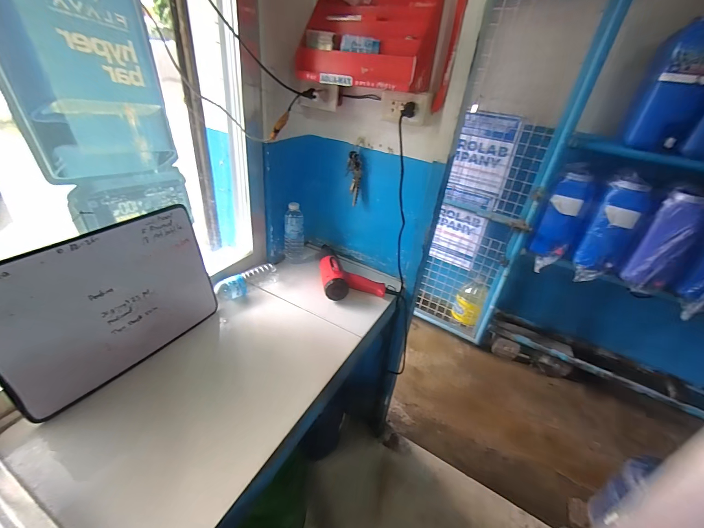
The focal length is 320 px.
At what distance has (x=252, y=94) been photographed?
790 mm

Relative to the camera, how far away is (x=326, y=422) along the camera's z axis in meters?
1.327

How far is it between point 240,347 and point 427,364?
1.285m

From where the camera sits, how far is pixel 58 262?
1.836 feet

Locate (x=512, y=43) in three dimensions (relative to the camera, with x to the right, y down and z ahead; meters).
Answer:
(0.669, -0.922, 1.348)

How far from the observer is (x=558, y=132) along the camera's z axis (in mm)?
1351

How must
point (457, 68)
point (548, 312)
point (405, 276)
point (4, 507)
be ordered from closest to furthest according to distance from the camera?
point (4, 507) → point (457, 68) → point (405, 276) → point (548, 312)

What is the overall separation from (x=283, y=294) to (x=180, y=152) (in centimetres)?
55.1

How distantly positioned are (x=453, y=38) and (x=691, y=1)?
118.1 centimetres

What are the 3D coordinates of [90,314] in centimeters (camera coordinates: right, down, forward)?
(-49.9, 9.7, 61.6)

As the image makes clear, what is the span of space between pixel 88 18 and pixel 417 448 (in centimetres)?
168.8

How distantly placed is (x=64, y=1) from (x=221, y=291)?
61.5cm

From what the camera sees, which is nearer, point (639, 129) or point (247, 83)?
point (247, 83)

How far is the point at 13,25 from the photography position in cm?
44.0

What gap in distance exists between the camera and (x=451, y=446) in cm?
148.8

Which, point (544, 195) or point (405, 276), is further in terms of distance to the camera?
point (544, 195)

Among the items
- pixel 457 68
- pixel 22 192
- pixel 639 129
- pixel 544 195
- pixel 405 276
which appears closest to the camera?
pixel 22 192

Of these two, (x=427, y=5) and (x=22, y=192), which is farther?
(x=427, y=5)

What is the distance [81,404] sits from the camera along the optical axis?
62.9 centimetres

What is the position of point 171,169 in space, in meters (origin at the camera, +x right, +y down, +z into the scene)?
(-0.392, -0.206, 0.701)

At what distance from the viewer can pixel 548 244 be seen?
1569 mm

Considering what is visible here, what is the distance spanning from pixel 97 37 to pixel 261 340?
751mm

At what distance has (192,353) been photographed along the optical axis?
32.56 inches
